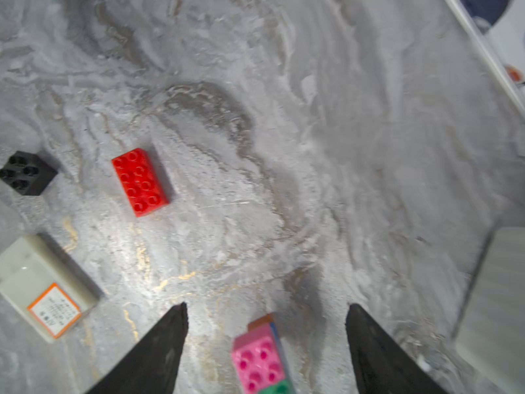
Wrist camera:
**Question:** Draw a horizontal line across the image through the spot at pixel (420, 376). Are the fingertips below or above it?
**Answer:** Above

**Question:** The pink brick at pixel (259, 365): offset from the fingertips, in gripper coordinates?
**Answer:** Left 8 mm / down 94 mm / forward 31 mm

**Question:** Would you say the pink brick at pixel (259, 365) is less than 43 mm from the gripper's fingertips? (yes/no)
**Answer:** No

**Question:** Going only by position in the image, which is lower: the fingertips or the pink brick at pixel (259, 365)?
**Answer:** The pink brick at pixel (259, 365)

